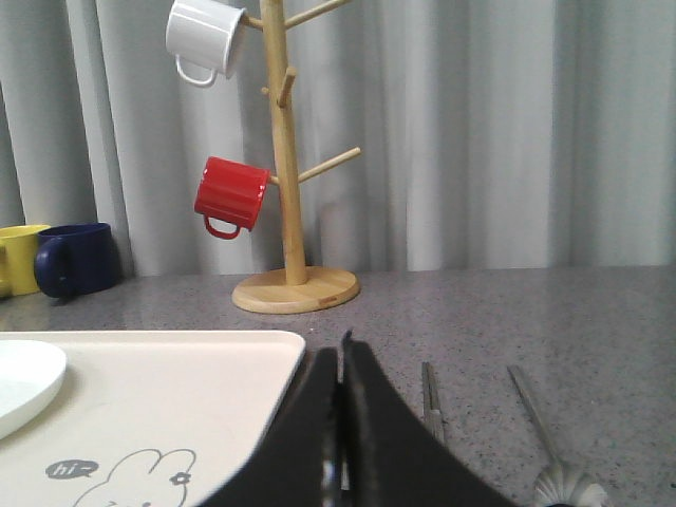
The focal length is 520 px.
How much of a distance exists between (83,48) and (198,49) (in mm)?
259

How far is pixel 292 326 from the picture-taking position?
1.700 ft

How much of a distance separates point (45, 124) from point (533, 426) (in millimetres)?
713

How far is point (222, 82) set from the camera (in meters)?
0.66

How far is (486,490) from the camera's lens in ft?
0.21

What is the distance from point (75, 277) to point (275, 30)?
15.31 inches

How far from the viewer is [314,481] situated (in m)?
0.07

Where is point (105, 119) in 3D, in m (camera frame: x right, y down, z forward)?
(-0.309, -0.164, 0.706)

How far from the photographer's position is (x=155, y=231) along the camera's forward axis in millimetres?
733

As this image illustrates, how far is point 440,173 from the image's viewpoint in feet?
2.13

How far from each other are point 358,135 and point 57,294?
418 millimetres

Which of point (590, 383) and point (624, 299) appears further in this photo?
point (624, 299)

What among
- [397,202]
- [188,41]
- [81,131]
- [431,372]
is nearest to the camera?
[431,372]

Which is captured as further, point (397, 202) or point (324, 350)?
point (397, 202)

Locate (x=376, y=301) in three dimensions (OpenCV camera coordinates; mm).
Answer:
(46, 67, 577)

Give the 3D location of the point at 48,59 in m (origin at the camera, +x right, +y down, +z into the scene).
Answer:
(-0.386, -0.245, 0.707)

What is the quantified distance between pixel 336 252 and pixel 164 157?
0.880 feet

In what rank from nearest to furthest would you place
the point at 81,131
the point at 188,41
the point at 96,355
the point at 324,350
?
the point at 324,350 → the point at 96,355 → the point at 188,41 → the point at 81,131

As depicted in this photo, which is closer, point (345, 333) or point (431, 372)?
point (431, 372)

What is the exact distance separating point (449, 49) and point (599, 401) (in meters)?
0.43

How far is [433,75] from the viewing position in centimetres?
62.1

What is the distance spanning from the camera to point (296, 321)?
0.53m

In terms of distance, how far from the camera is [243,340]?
1.553 ft
